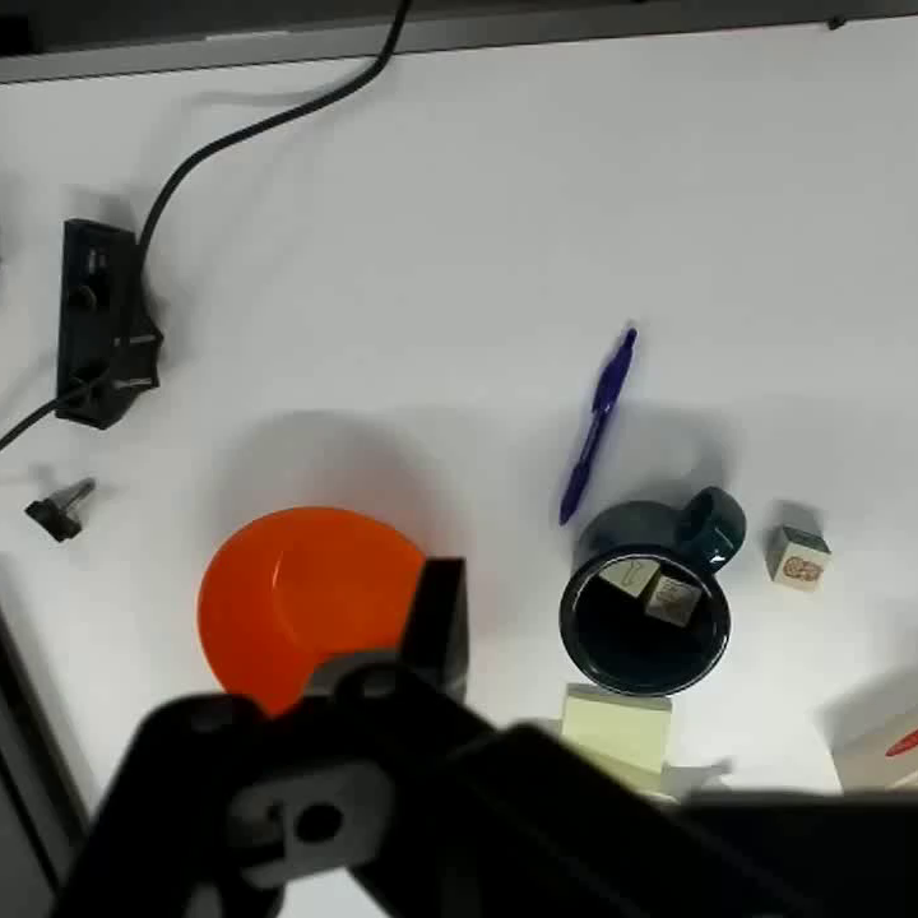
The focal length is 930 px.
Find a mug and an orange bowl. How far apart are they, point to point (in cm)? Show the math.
Mug: at (643, 601), depth ≈ 63.4 cm
Orange bowl: at (314, 571), depth ≈ 67.1 cm
Offset in the image plane ≈ 23.3 cm
Depth offset = 67.1 − 63.4 = 3.7 cm
Straight-line distance = √(offset in the image plane² + depth offset²) = √(23.3² + 3.7²) = 23.6 cm
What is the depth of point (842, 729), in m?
0.68
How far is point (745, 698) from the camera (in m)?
0.68
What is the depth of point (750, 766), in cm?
69.7
